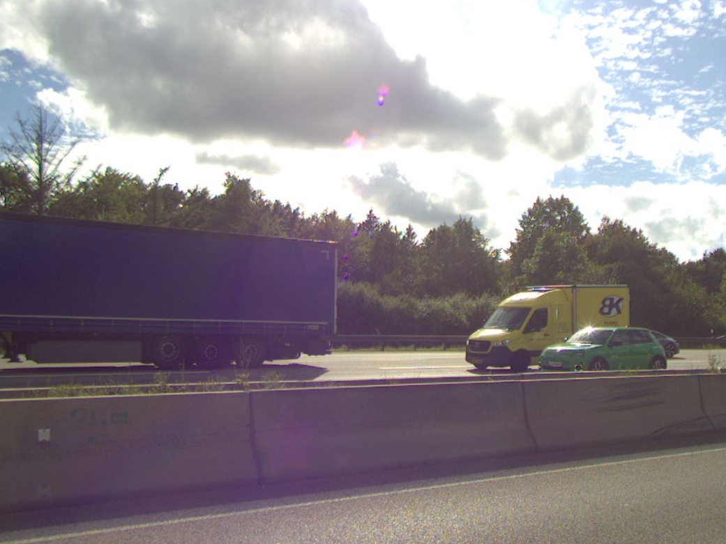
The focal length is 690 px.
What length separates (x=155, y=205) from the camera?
2070 inches

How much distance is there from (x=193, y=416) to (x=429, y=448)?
2549 millimetres

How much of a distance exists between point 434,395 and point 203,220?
57.3 meters

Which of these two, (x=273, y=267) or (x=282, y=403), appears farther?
(x=273, y=267)

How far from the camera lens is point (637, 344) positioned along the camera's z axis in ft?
64.2

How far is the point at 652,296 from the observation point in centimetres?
5495

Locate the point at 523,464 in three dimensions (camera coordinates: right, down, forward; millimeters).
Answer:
(1638, 1903, 6994)

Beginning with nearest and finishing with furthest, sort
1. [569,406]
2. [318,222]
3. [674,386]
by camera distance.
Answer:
1. [569,406]
2. [674,386]
3. [318,222]

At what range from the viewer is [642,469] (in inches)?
272

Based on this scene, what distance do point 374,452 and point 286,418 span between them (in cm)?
99

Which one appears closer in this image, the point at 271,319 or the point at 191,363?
the point at 191,363

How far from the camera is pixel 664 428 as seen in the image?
9.35 m

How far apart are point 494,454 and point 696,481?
196 cm

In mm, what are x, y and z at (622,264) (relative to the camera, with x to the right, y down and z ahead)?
(20846, -530, 56508)

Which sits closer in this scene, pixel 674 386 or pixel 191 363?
pixel 674 386

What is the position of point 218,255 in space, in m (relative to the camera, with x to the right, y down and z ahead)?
(-4.36, -0.47, 20.52)

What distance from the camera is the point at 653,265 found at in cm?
6136

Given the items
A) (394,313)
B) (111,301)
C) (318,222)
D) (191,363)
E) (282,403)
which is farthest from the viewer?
(318,222)

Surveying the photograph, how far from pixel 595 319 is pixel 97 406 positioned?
69.1ft

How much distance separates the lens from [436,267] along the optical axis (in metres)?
77.9

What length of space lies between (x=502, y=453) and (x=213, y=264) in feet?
47.1

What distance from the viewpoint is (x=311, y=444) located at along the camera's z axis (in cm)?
657

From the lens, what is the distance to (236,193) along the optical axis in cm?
6782
